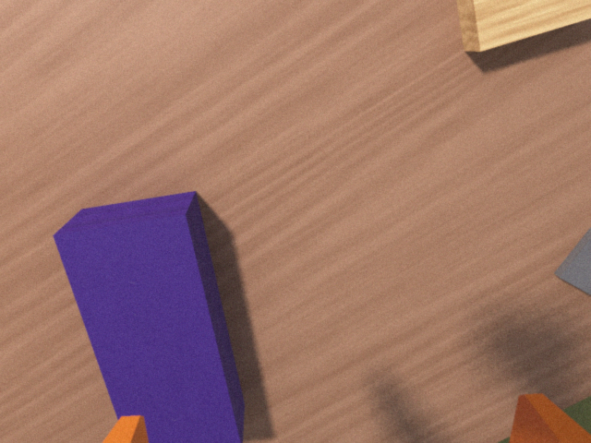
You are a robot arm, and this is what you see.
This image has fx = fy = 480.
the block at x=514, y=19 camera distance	21.0 centimetres.
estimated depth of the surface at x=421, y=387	30.1 centimetres.
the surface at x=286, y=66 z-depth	22.9 centimetres.
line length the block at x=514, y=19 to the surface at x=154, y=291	20.3 centimetres.
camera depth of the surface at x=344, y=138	24.3 centimetres.
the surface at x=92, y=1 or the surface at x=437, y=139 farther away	The surface at x=437, y=139.
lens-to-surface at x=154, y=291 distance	22.5 centimetres.
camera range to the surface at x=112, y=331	23.1 centimetres.
